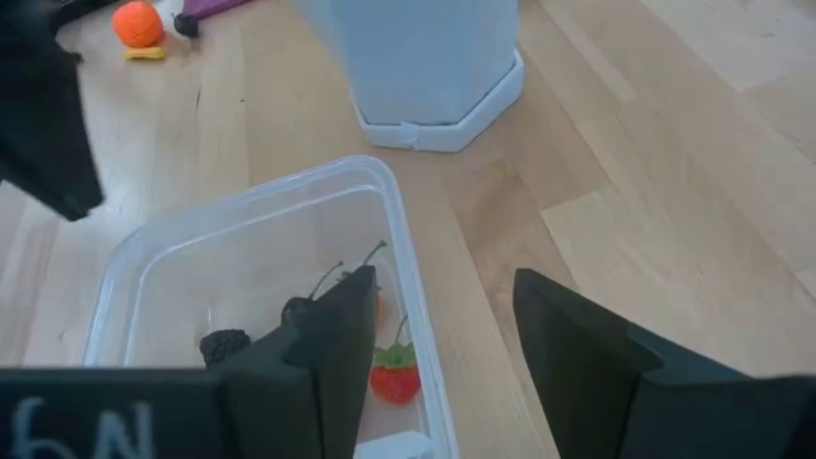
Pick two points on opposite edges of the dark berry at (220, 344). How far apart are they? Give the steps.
Physical size ≈ 2.5 cm
Edges: (202, 354), (244, 333)
Size in the image = √((244 - 202)² + (354 - 333)²) = 47 px
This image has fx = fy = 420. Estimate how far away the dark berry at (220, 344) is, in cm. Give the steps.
Depth = focal length × physical size / size in the image = 420 × 2.5 / 47 = 22.3 cm
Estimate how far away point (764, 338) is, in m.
0.187
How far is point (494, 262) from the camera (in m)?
0.239
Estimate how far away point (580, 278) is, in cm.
22.1
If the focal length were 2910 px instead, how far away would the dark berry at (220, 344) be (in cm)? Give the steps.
Depth = focal length × physical size / size in the image = 2910 × 2.5 / 47 = 154.8 cm
